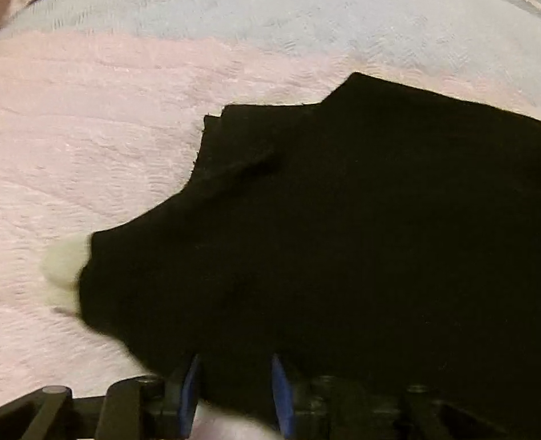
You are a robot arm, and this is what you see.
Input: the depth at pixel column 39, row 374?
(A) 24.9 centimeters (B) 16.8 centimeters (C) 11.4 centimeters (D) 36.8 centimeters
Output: (B)
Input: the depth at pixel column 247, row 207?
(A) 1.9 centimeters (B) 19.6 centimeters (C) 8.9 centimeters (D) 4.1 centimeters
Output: (B)
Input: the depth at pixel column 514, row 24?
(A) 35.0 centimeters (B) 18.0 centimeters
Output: (A)
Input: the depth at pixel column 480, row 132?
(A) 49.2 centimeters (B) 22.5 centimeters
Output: (B)
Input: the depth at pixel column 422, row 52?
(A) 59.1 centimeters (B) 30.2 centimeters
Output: (B)
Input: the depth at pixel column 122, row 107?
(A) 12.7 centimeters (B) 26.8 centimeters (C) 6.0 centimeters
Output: (B)
